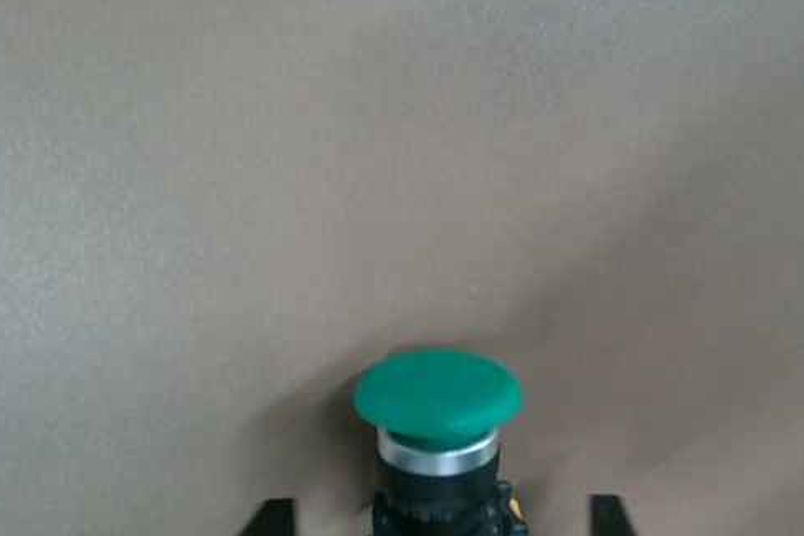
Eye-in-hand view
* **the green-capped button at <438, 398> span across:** 1.5 inches.
